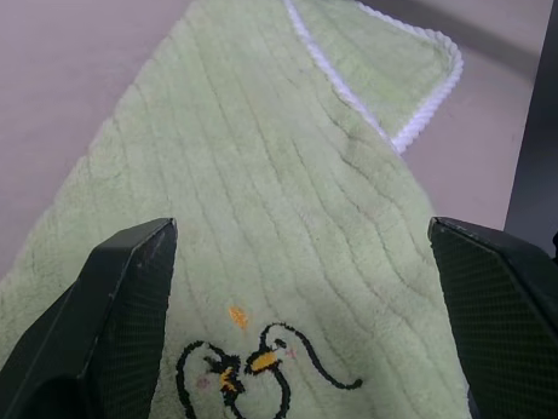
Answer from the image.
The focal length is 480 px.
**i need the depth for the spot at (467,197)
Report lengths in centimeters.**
Approximately 24.4 centimeters

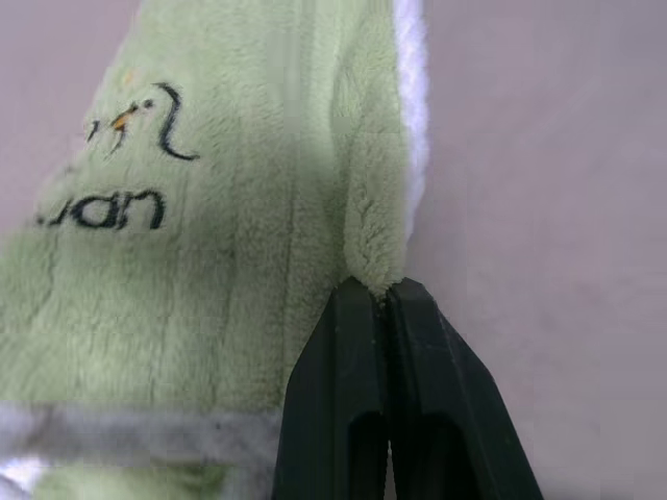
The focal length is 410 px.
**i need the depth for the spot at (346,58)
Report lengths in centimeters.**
Approximately 11.8 centimeters

